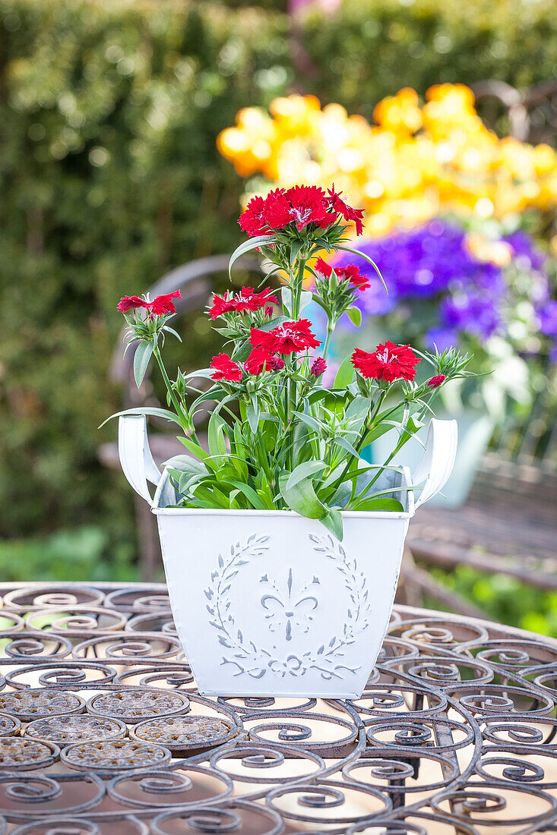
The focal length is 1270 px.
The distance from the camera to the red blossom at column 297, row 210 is 0.758 metres.
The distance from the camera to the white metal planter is 0.783 metres.
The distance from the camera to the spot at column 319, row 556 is 0.781 metres.
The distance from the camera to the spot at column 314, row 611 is 0.786 metres.
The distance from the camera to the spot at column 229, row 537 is 0.780 metres.
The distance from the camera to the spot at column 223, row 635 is 0.793 metres.
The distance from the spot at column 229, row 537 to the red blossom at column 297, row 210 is 0.203 metres.
